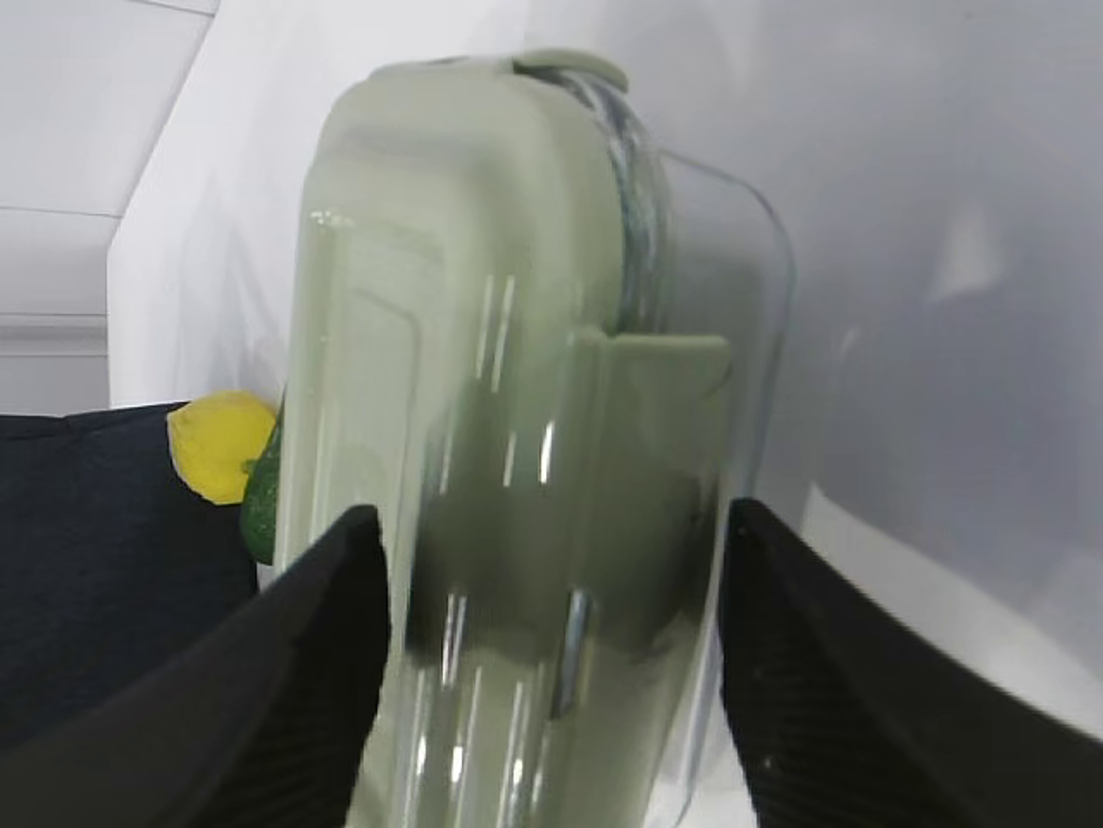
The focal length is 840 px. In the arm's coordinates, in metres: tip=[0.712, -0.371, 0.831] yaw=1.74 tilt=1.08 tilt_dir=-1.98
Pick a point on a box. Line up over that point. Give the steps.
Box: pixel (500, 313)
Where the gripper would land: (547, 560)
Error right in the image ≈ 0.016 m (measured in the arm's xy plane; from this camera angle, the point appears left of the landing spot)
Error up in the image ≈ 0.033 m
Image right, in the arm's axes = (cos(yaw), sin(yaw)) = (cos(1.74), sin(1.74)) = (-0.168, 0.986)
Image up, in the arm's axes = (-sin(yaw), cos(yaw)) = (-0.986, -0.168)
Move = error right * image right + error up * image up = 0.016 * (-0.168, 0.986) + 0.033 * (-0.986, -0.168) = (-0.035, 0.010) m
Goal = tip + move = (0.712, -0.371) + (-0.035, 0.010) = (0.677, -0.361) m
Length of the move = sqrt((-0.035)^2 + 0.010^2) = 0.036 m
Lined up before moving (within 0.02 m)? 0.036 >= 0.02, so no
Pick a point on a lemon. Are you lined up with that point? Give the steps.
Lemon: pixel (221, 445)
Where the gripper would land: (547, 560)
Error right in the image ≈ -0.290 m
Error up in the image ≈ 0.018 m
Image right, in the arm's axes = (cos(yaw), sin(yaw)) = (cos(1.74), sin(1.74)) = (-0.168, 0.986)
Image up, in the arm's axes = (-sin(yaw), cos(yaw)) = (-0.986, -0.168)
Move = error right * image right + error up * image up = -0.290 * (-0.168, 0.986) + 0.018 * (-0.986, -0.168) = (0.031, -0.289) m
Goal = tip + move = (0.712, -0.371) + (0.031, -0.289) = (0.743, -0.660) m
Length of the move = sqrt(0.031^2 + (-0.289)^2) = 0.291 m
Lined up (within 0.02 m)? 0.291 >= 0.02, so no
